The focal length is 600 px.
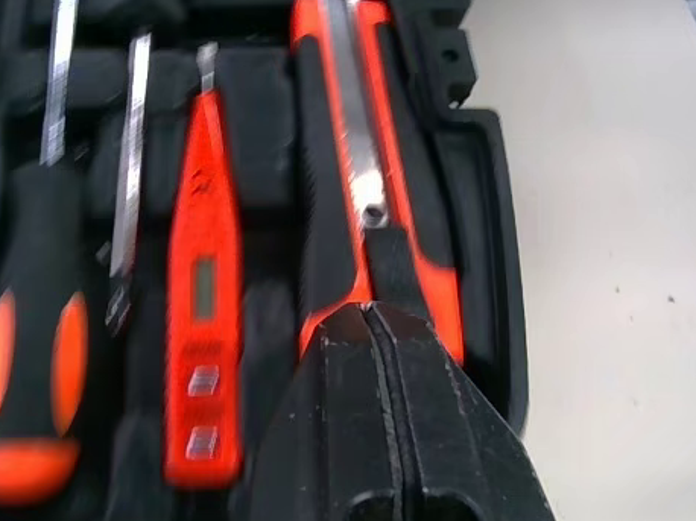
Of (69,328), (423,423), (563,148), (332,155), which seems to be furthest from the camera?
(563,148)

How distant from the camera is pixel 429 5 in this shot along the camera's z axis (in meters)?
0.180

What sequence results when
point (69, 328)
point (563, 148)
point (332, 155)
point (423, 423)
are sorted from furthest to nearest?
point (563, 148)
point (332, 155)
point (69, 328)
point (423, 423)

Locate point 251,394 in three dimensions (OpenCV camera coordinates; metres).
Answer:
(-0.022, 0.030, 0.133)

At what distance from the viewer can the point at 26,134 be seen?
159mm

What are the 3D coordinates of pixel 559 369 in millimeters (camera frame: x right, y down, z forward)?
(56, 29, 160)

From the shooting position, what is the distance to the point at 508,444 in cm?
6.6

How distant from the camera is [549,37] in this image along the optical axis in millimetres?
207

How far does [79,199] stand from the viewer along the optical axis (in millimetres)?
145

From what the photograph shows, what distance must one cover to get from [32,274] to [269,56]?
0.280 ft

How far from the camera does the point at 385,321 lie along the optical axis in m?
0.083

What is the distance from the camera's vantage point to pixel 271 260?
0.150 metres

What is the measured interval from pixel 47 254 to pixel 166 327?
1.26 inches

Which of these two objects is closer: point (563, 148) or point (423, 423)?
point (423, 423)

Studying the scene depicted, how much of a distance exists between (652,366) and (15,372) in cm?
15.8

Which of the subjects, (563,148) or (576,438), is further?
(563,148)

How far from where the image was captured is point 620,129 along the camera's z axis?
0.637 ft

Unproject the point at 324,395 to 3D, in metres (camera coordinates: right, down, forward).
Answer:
(-0.003, 0.016, 0.068)

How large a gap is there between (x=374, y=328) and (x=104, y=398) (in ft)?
0.271

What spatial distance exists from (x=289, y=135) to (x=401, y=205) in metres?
0.035

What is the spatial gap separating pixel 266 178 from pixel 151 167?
0.030 meters

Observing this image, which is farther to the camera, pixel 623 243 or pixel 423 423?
pixel 623 243

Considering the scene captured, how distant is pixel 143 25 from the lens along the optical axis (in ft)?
0.579
